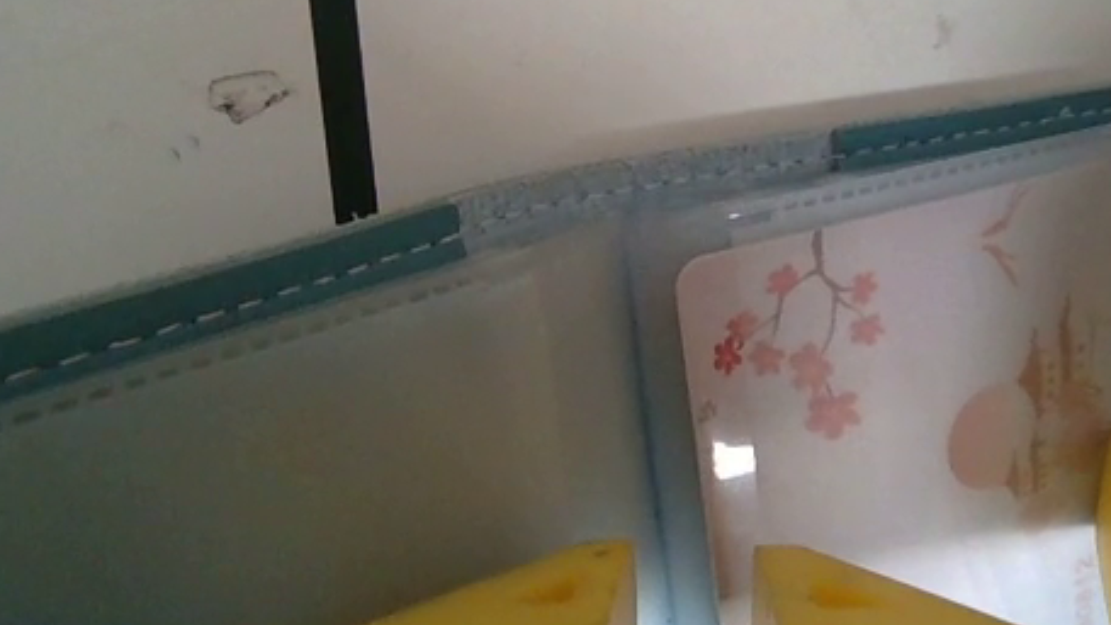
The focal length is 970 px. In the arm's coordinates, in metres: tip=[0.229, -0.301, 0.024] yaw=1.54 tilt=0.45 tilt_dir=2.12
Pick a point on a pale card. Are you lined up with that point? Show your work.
Pale card: pixel (929, 404)
Going straight down, the gripper lands at: (666, 549)
Gap right in the picture ~ 0.033 m
Gap up in the picture ~ 0.011 m
Picture right, in the arm's axes = (cos(yaw), sin(yaw)) = (cos(1.54), sin(1.54)) = (0.031, 1.000)
Picture up, in the arm's axes = (-sin(yaw), cos(yaw)) = (-1.000, 0.031)
Move = gap right * picture right + gap up * picture up = 0.033 * (0.031, 1.000) + 0.011 * (-1.000, 0.031) = (-0.010, 0.033) m
Target = tip + move = (0.229, -0.301) + (-0.010, 0.033) = (0.219, -0.268) m
Length of the move = sqrt((-0.010)**2 + 0.033**2) = 0.034 m
Lined up (within 0.02 m)? 0.034 >= 0.02, so no
